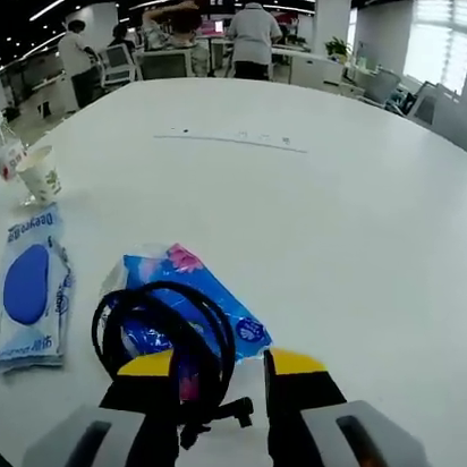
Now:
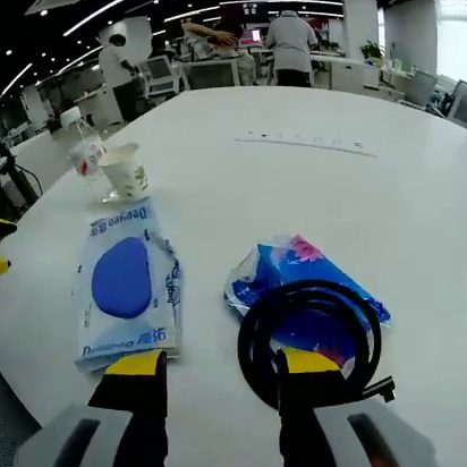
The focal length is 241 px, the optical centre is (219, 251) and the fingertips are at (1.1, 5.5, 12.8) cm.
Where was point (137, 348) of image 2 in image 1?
[29, 354]
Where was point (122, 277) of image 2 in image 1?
[26, 284]
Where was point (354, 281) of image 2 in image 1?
[233, 296]
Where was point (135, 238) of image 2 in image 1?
[40, 245]
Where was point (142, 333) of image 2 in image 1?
[36, 340]
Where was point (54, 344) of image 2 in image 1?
out of view
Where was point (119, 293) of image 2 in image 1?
[23, 300]
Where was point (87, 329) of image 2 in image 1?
out of view
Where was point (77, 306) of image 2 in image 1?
out of view
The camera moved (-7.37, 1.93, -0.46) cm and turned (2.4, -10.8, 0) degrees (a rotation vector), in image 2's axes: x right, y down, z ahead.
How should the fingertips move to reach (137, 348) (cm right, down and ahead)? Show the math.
In image 1: (29, 354)
Lens distortion: too large to triangulate
Estimated depth ≈ 18.6 cm
Right of the camera ≈ -7.0 cm
Down from the camera ≈ 8.3 cm
From the fingertips = (right, down, depth) - fingertips = (-7.0, 8.3, 18.6) - (1.1, 5.5, 12.8) = (-8.1, 2.8, 5.8) cm
Is that point where the fingertips would close? no
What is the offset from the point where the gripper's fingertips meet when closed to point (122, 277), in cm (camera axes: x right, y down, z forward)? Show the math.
In image 1: (26, 284)
Lens distortion: too large to triangulate
Estimated depth ≈ 25.0 cm
Right of the camera ≈ -10.7 cm
Down from the camera ≈ 2.8 cm
From the fingertips = (right, down, depth) - fingertips = (-10.7, 2.8, 25.0) - (1.1, 5.5, 12.8) = (-11.8, -2.7, 12.2) cm
Is that point where the fingertips would close? no
